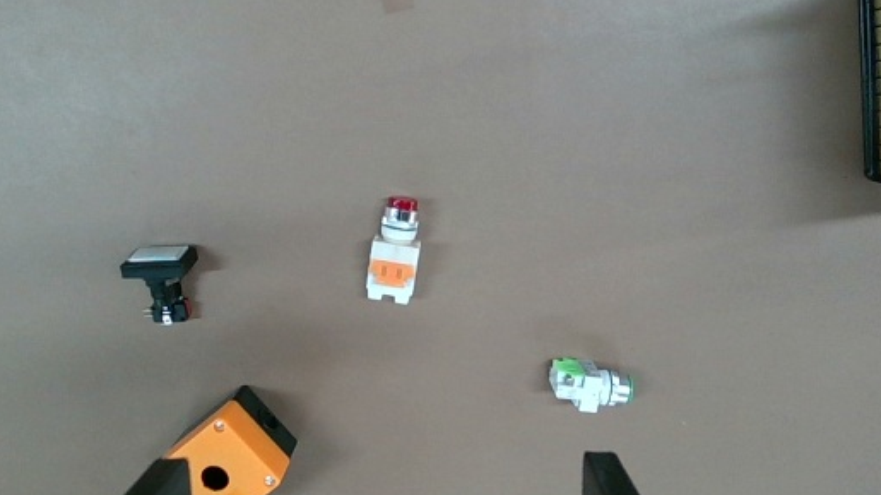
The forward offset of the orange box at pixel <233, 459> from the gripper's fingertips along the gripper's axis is 32.8 cm.
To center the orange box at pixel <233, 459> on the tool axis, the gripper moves 14.3 cm left and 15.0 cm down.
